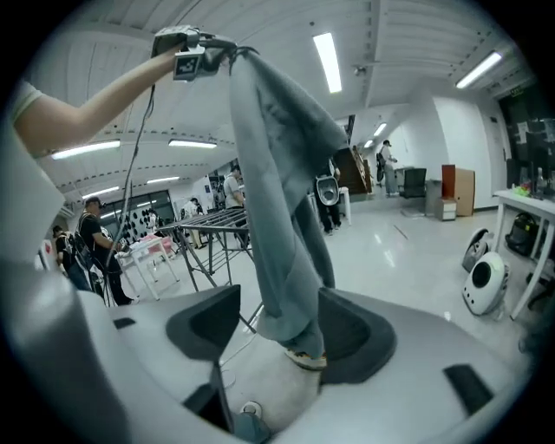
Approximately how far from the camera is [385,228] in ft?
6.37

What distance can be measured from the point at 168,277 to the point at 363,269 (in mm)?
3226

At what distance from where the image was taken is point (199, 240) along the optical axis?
3411mm

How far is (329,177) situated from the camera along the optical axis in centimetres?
192.6

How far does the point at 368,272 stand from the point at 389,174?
12.180ft

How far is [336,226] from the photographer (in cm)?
247.5

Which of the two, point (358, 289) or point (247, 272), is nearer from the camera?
point (358, 289)

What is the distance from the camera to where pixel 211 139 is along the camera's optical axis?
97.39 inches

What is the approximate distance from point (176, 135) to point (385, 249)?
4.49 m

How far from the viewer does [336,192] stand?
77.28 inches

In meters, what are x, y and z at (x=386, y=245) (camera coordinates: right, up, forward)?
(1.444, -0.295, 1.470)

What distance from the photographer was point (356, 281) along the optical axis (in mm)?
1094

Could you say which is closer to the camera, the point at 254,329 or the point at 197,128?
the point at 254,329

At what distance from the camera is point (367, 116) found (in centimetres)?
297.9

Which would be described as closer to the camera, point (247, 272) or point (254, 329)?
point (254, 329)

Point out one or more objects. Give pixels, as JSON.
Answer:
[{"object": "garment", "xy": [278, 200]}]

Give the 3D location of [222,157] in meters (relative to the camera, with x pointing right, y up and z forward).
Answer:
(-2.230, 2.592, 4.494)

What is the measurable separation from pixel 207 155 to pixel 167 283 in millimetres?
4160
